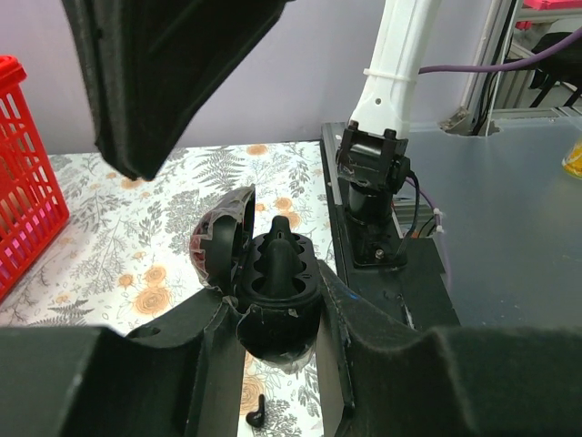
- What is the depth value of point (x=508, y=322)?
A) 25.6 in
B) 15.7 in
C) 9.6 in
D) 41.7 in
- B)
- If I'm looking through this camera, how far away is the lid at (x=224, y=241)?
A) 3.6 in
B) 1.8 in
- A)
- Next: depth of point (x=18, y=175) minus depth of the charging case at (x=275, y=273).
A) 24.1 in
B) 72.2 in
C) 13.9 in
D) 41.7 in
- C)
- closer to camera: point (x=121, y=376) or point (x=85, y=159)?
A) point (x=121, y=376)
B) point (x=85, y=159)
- A)
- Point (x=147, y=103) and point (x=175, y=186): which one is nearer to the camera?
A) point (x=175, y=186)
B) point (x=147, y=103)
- B)
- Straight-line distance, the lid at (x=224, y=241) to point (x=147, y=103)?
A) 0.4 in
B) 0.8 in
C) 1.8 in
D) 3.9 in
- C)
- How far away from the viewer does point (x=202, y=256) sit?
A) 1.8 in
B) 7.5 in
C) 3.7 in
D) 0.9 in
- C)
